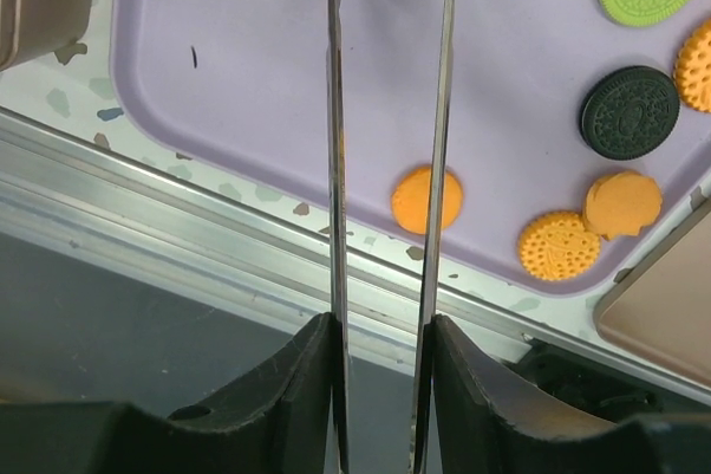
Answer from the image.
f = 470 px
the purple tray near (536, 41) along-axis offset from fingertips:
15 cm
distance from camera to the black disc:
23 cm
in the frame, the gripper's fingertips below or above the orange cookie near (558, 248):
Below
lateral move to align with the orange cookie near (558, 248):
Right by 11 cm
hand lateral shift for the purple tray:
Right by 7 cm
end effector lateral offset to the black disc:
Right by 12 cm
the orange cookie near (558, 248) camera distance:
28 cm
